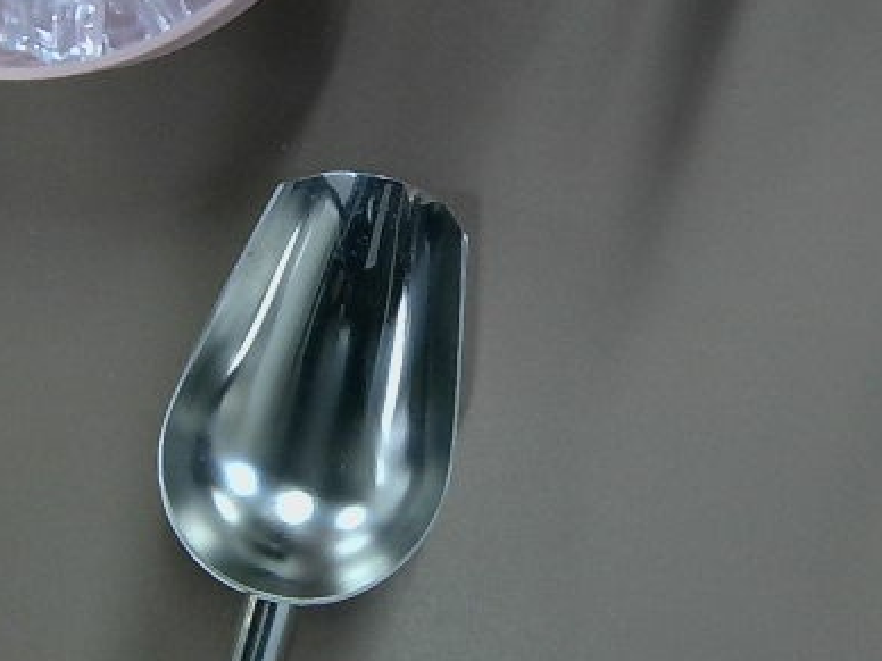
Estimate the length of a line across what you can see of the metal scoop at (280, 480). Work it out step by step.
Physical span ≈ 9.6 cm
Endpoints: (163, 424), (417, 546)
Apparent span = √((417 - 163)² + (546 - 424)²) = 282 px
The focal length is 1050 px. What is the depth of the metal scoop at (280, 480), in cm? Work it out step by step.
Depth = focal length × physical span / apparent span = 1050 × 9.6 / 282 = 35.7 cm
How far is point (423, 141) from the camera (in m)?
0.389
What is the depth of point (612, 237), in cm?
38.7
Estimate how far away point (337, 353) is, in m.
0.365
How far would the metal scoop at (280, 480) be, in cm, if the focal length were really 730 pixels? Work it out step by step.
Depth = focal length × physical span / apparent span = 730 × 9.6 / 282 = 24.9 cm
